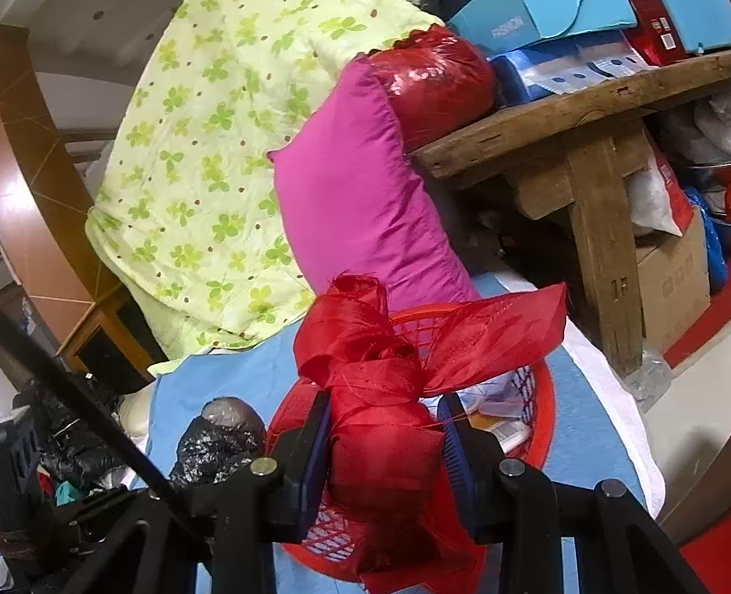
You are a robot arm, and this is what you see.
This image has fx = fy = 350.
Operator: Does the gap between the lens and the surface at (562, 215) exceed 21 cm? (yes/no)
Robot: Yes
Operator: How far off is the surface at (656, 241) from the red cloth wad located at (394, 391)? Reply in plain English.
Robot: The distance of the red cloth wad located at (394, 391) from the surface at (656, 241) is about 71.3 cm.
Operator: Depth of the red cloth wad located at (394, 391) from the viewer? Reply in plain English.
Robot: The camera sees the red cloth wad located at (394, 391) at a depth of 11.0 cm.
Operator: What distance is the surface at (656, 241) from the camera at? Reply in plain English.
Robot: The surface at (656, 241) lies at roughly 51.0 cm from the camera.
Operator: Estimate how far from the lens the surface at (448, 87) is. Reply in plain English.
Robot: Seen from the camera, the surface at (448, 87) lies at a depth of 37.0 cm.
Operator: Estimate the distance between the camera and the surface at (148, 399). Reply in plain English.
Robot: The surface at (148, 399) sits 100.1 cm from the camera.
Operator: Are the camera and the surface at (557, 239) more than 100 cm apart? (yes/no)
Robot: No
